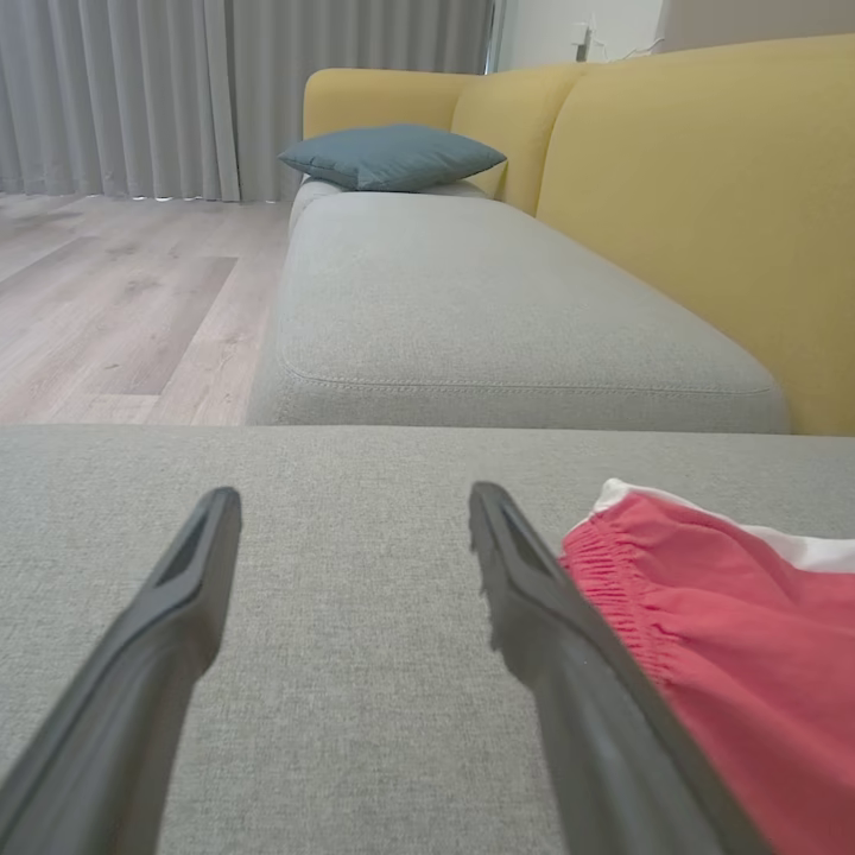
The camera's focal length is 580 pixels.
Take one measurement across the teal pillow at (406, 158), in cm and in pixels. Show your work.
True span ≈ 65.3 cm
Edge pixels: (279, 158), (505, 158)
Apparent span = 505 - 279 = 226 px
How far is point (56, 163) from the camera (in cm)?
332.2
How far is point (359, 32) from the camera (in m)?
3.048
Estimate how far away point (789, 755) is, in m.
0.142
